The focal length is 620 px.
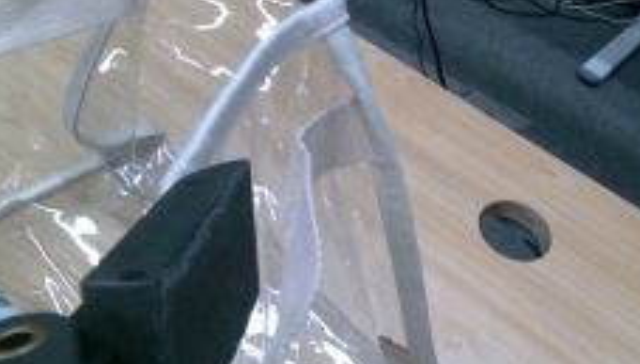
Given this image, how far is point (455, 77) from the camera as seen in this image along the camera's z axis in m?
1.468

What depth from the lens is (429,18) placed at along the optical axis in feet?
5.332

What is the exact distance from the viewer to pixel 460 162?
418mm

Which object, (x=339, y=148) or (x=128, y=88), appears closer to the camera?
(x=339, y=148)

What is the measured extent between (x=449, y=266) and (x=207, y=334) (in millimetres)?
296

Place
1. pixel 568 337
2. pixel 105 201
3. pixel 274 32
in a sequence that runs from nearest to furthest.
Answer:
pixel 274 32 < pixel 568 337 < pixel 105 201

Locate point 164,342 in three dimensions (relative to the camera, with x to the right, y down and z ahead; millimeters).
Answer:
(-16, 17, 69)

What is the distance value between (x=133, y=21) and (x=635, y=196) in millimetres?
1236

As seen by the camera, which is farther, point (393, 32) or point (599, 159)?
point (393, 32)

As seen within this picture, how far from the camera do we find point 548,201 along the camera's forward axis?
1.316ft

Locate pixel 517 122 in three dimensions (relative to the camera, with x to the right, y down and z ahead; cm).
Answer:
(46.2, -13.8, 138.3)

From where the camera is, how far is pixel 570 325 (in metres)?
0.341

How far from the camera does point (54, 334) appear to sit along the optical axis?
0.067 metres

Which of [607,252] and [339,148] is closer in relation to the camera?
[339,148]

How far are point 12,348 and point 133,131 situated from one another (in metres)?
0.336

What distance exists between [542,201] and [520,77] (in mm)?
1185

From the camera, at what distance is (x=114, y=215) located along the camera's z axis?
0.362m

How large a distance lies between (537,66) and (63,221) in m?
1.409

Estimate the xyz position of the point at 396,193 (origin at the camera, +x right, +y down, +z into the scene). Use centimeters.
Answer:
(2.7, 0.4, 21.3)

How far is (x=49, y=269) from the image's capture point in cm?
33.8

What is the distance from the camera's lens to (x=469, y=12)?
1662 millimetres

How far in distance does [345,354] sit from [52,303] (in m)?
0.147

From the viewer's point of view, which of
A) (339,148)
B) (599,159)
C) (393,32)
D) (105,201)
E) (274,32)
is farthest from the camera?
(393,32)
